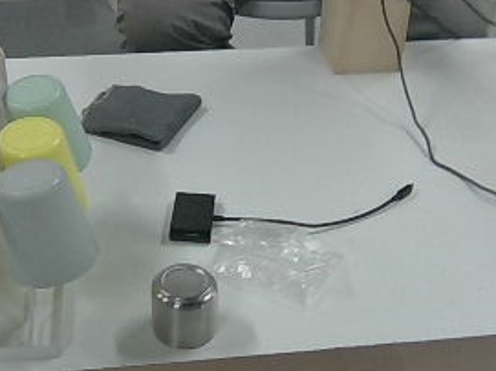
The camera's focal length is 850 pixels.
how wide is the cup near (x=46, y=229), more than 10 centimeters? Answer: No.
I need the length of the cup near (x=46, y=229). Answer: Around 10.0 centimeters.
